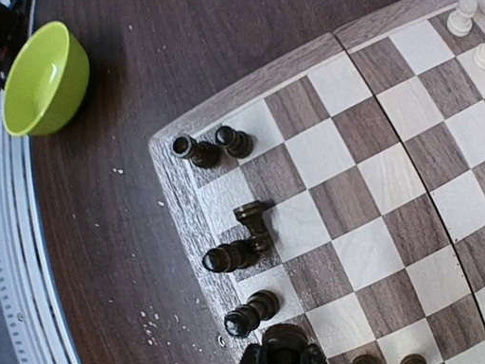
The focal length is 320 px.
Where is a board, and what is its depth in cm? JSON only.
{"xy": [420, 243], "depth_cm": 15.6}
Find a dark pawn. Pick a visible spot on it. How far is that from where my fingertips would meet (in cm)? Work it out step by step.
Where the fingertips would meet: pixel (284, 356), depth ~ 9.2 cm
Dark pawn: pixel (262, 305), depth ~ 15.8 cm
Forward = object depth - fingertip depth = 15.8 - 9.2 = 6.6 cm
Right of the fingertips ~ -1.0 cm
Down from the fingertips ~ 0.8 cm
Total distance = sqrt(forward**2 + right**2 + down**2) = sqrt(6.6**2 + (-1.0)**2 + 0.8**2) = 6.7 cm
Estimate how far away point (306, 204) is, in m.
0.175
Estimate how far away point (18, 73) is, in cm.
24.4
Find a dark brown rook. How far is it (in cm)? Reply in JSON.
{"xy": [203, 154], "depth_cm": 18.0}
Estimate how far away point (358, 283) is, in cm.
16.2
